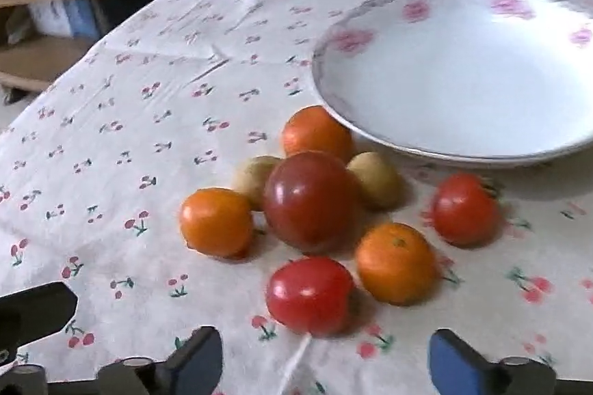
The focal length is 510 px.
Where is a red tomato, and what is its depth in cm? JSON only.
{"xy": [307, 294], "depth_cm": 18.7}
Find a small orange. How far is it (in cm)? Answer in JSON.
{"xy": [311, 130], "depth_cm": 24.8}
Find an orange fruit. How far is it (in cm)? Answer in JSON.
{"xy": [394, 260], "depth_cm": 19.4}
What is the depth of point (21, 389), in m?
0.071
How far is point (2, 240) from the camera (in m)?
0.260
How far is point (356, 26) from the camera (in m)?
0.310
